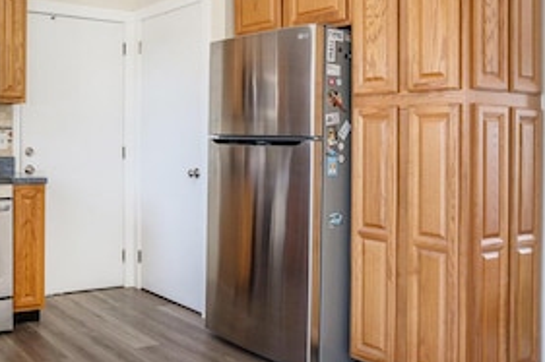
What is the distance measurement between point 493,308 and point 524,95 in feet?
3.21

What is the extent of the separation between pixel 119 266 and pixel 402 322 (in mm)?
2362

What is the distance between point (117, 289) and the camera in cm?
468

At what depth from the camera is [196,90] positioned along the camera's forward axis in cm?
412

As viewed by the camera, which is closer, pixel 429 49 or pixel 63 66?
pixel 429 49

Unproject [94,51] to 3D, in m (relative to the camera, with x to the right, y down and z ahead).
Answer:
(-1.33, -0.97, 4.53)

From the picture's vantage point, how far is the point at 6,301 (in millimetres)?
3561

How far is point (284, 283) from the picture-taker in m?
3.31

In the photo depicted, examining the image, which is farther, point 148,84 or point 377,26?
point 148,84

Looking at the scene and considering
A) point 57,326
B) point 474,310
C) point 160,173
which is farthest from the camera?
point 160,173

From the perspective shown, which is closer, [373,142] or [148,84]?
[373,142]

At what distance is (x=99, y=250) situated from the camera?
462cm

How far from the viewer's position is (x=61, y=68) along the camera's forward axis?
436 centimetres

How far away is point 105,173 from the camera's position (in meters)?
4.61

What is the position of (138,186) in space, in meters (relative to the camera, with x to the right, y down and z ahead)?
(-1.02, 0.05, 4.70)

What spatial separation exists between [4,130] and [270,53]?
202 centimetres

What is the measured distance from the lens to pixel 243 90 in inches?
137

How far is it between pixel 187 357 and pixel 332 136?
1.38m

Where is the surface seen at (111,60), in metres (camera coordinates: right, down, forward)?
(-1.22, -0.91, 4.61)

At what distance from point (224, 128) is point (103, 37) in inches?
62.0

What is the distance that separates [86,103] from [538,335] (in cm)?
312

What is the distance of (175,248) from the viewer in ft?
14.4

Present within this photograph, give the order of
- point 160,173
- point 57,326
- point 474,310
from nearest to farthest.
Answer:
point 474,310 < point 57,326 < point 160,173
